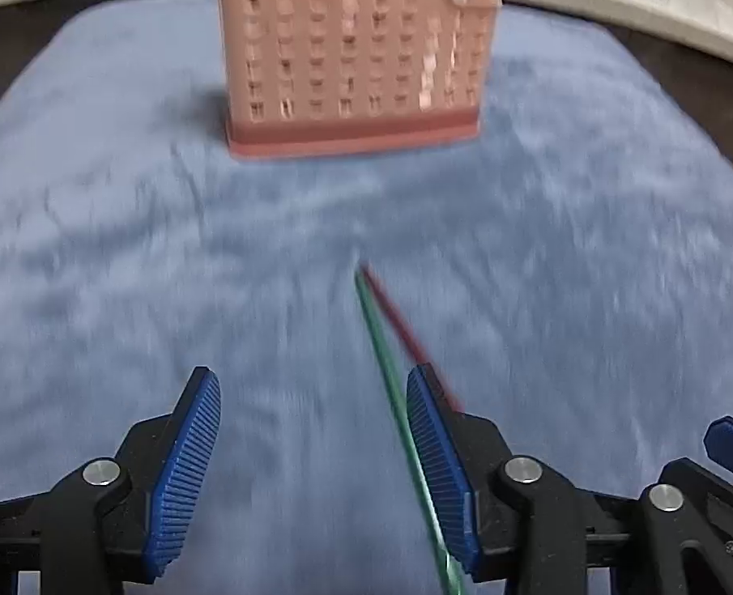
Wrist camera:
what is the distance from camera to the surface at [147, 287] minus the distance to the surface at [38, 384]
Give it in centimetres.
Answer: Depth-wise, the surface at [147, 287] exceeds the surface at [38, 384] by 4.4 cm.
Distance from camera: which is greater, the surface at [692, 118] or the surface at [432, 538]?
Answer: Of the two, the surface at [692, 118] and the surface at [432, 538], the farther is the surface at [692, 118].
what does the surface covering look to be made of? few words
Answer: soft, plush fabric
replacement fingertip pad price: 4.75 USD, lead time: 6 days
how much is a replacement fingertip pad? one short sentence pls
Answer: A replacement fingertip pad costs 4.75 USD.
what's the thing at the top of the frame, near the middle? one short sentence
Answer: It's a pinkish-orange basket with rows of small holes in its side.
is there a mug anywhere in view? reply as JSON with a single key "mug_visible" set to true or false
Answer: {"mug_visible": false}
